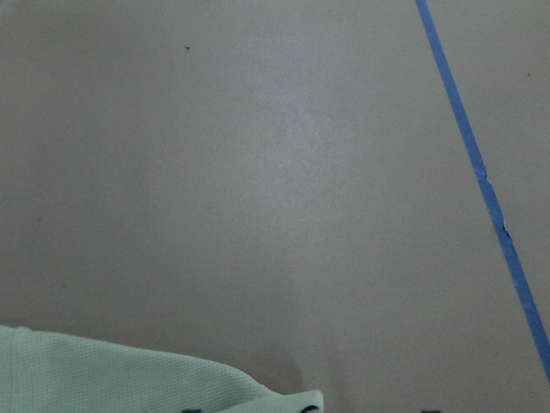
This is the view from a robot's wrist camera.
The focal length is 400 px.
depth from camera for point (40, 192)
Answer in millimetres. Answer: 280 mm
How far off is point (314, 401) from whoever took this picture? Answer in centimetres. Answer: 23.2 cm
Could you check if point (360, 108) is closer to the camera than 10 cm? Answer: No
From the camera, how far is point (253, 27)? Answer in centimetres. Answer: 34.5 cm
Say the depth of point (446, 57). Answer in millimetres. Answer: 348 mm
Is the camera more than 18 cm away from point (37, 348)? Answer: Yes
